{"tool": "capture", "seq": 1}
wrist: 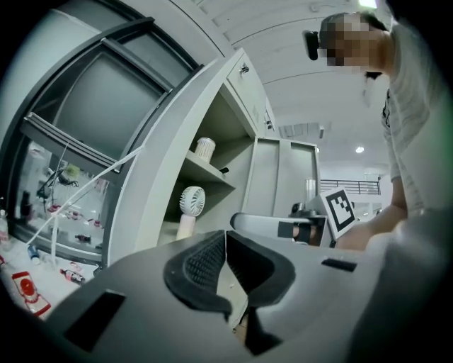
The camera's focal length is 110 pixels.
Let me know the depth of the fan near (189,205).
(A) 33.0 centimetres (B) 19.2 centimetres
(B)
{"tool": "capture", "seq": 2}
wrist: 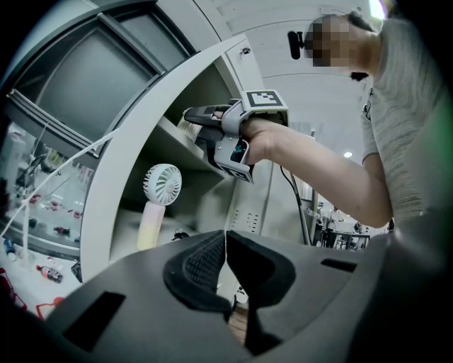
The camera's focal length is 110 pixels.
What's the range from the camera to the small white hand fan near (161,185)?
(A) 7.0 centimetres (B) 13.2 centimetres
(B)
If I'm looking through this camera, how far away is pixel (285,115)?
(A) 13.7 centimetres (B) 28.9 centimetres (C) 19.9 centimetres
(A)
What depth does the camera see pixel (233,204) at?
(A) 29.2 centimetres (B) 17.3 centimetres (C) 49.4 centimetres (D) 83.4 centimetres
(A)
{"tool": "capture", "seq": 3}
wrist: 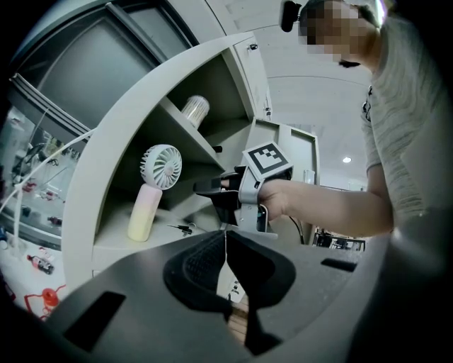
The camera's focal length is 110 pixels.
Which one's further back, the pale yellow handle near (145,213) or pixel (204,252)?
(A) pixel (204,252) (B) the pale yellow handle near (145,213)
(B)
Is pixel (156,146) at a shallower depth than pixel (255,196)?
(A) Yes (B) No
(A)
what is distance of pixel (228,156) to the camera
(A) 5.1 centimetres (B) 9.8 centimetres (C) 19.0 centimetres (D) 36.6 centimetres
(D)
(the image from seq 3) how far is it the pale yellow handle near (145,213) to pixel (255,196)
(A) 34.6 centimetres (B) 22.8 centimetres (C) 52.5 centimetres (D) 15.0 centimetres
(D)
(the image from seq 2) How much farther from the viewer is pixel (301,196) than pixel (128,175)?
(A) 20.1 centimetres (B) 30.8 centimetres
(A)
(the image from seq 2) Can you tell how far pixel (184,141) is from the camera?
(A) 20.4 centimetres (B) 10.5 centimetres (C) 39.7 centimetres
(A)
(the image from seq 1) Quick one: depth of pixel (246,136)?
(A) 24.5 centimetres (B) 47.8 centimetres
(B)
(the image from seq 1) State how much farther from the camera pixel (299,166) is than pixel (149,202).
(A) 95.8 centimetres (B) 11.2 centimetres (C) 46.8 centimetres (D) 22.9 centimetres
(D)
